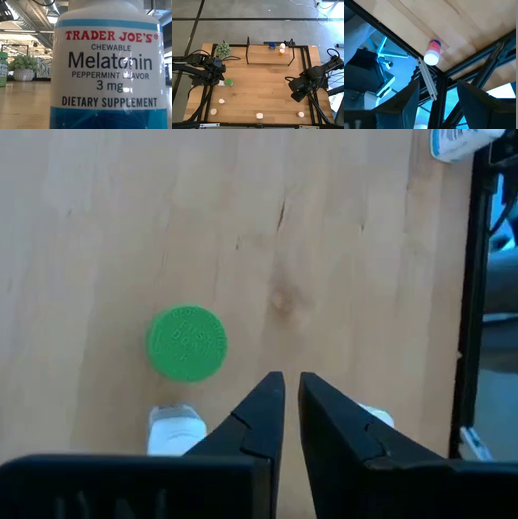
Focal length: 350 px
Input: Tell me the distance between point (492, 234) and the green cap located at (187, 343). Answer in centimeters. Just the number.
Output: 38
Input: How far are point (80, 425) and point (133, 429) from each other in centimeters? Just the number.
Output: 4
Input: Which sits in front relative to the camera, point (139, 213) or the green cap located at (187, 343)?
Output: green cap located at (187, 343)
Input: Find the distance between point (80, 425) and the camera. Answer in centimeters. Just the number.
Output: 26
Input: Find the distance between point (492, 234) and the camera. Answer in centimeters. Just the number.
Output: 40
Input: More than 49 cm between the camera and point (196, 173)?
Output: Nope
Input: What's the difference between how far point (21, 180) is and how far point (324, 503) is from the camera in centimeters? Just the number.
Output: 18
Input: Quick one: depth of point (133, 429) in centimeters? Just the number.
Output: 27
